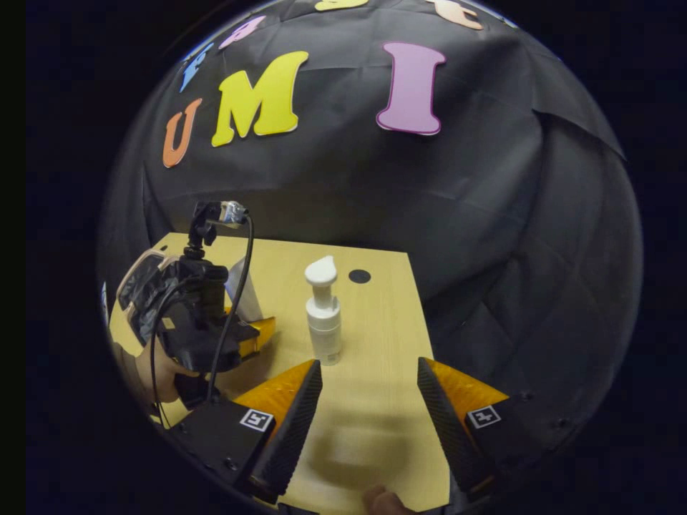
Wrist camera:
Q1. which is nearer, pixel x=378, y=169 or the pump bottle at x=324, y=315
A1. The pump bottle at x=324, y=315 is closer.

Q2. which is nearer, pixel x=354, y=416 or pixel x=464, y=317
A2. Pixel x=354, y=416 is closer.

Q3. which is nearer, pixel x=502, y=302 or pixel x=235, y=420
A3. Pixel x=235, y=420 is closer.

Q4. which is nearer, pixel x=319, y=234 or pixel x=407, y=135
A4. Pixel x=407, y=135 is closer.

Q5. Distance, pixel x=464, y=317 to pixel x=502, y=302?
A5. It's about 21.1 centimetres.

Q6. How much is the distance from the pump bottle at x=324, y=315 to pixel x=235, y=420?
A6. I'd say 21.7 centimetres.

